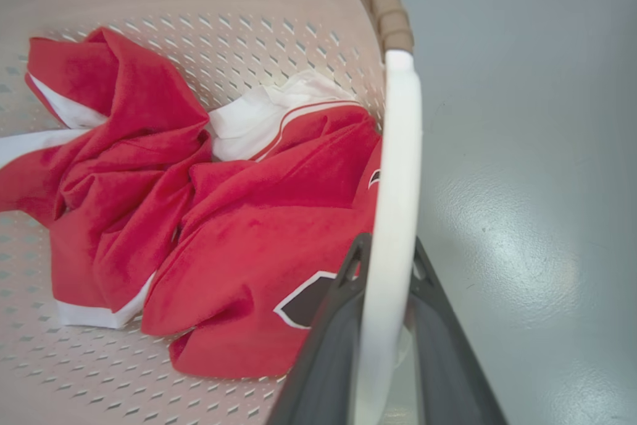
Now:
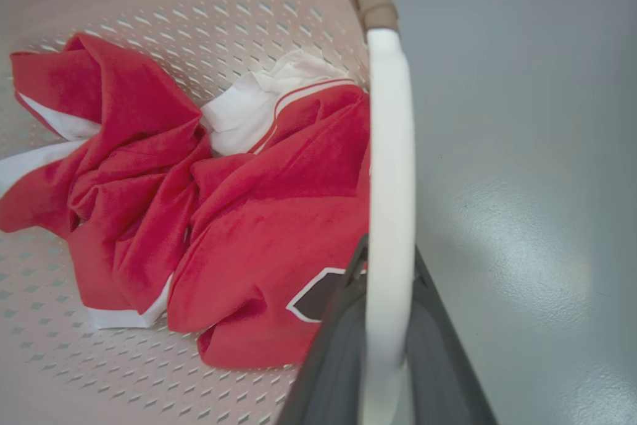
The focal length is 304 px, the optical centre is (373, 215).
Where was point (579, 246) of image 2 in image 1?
[568, 245]
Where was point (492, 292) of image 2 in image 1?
[484, 288]
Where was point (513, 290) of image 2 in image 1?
[504, 286]
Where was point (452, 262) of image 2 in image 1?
[446, 257]
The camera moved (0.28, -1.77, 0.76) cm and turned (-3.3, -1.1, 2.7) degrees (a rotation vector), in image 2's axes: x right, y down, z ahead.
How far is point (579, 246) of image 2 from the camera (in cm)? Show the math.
Same point in image 1: (568, 245)
Lens distortion: small
Corrected for the turn = (568, 245) rotated by (3.3, 1.1, -2.7) degrees = (577, 218)
Parallax in y = 218 - 246 = -28 px
Pixels from centre = 218 - 215 = 3 px
Depth = (focal length * move down - pixels from centre * move ahead) / parallax = (304 * (-1.77) - 3 * 0.76) / (-28) = (-538.08 - 2.28) / (-28) = -540.36 / (-28) = 19.3 cm
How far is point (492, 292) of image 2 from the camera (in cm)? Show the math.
Same point in image 1: (484, 288)
Lens distortion: small
Corrected for the turn = (484, 288) rotated by (3.3, 1.1, -2.7) degrees = (492, 265)
Parallax in y = 265 - 292 = -27 px
Pixels from centre = 265 - 215 = 50 px
Depth = (focal length * move down - pixels from centre * move ahead) / parallax = (304 * (-1.77) - 50 * 0.76) / (-27) = (-538.08 - 38) / (-27) = -576.08 / (-27) = 21.3 cm
